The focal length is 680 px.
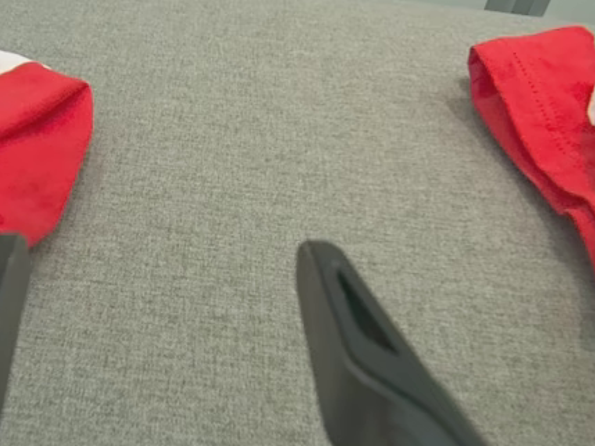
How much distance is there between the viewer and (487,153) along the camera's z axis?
1.004 ft

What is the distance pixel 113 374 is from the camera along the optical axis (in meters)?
0.19

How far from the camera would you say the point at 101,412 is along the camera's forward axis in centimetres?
18.2

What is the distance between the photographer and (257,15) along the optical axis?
1.239 ft

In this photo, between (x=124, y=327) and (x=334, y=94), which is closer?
(x=124, y=327)

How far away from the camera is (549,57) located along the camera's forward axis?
1.027ft

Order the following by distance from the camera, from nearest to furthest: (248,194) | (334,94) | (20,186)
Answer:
(20,186)
(248,194)
(334,94)

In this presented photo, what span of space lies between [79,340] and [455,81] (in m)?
0.23

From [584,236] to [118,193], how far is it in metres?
0.17

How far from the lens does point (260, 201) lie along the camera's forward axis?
0.837ft

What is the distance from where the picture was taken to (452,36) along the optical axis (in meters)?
0.39

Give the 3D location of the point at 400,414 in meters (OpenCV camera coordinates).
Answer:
(0.011, 0.022, 0.082)

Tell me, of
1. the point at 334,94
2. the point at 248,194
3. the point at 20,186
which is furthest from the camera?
the point at 334,94

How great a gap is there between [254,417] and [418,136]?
0.16 meters

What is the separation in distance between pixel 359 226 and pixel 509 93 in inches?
3.64

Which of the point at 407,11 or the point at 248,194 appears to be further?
the point at 407,11

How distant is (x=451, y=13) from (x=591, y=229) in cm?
19.9

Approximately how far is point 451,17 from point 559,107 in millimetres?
137

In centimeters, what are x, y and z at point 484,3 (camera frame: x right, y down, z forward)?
(18.4, -22.4, 74.5)

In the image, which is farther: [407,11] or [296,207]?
[407,11]

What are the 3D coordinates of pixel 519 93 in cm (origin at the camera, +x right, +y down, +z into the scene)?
(8.6, -5.2, 29.8)

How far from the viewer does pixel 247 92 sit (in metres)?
0.31

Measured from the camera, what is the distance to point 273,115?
11.77 inches
